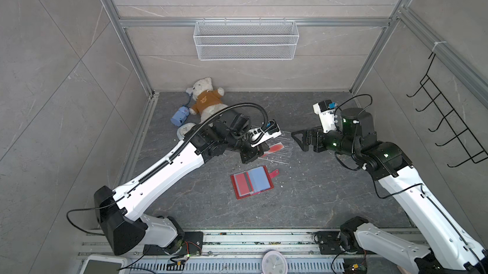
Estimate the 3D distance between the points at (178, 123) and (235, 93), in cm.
36.1
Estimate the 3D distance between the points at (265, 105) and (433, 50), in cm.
71.6
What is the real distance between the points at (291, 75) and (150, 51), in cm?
75.7
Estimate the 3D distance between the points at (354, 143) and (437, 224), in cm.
19.9
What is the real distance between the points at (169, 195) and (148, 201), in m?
0.467
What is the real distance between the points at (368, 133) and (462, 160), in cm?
37.5
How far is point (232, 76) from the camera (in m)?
1.206
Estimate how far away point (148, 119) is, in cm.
112.9
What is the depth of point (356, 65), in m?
1.136
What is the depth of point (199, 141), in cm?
48.6
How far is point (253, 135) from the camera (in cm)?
58.6
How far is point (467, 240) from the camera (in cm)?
38.6
